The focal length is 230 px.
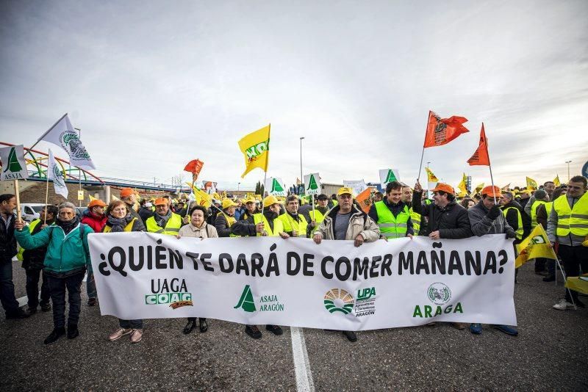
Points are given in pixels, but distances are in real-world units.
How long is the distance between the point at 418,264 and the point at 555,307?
119 inches

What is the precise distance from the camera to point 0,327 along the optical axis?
144 inches

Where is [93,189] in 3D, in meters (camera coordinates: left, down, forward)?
(36.62, -1.28, 42.25)

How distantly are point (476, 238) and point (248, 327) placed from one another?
148 inches

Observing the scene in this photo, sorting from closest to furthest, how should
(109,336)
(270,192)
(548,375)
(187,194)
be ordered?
(548,375)
(109,336)
(187,194)
(270,192)

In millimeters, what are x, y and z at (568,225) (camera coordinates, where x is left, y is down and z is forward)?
(-5118, 555, 4309)

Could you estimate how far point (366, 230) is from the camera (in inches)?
139

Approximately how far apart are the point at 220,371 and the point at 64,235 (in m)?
3.06

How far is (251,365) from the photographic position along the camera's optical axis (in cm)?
279

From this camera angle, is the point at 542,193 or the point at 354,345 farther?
the point at 542,193

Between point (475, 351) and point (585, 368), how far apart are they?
1086 millimetres

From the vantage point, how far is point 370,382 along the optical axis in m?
2.53

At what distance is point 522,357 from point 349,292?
2.18m

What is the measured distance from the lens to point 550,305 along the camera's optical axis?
4.29 m

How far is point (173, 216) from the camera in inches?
188

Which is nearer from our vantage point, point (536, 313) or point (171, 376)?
point (171, 376)

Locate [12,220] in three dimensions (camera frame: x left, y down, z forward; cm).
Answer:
(473, 41, 388)

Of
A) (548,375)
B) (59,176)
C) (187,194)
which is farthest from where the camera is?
(187,194)

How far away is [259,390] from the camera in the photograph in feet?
7.98

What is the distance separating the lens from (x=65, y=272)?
3.40 metres

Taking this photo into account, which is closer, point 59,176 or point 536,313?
point 536,313

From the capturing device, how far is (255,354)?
299 centimetres

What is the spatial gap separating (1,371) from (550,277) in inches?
392
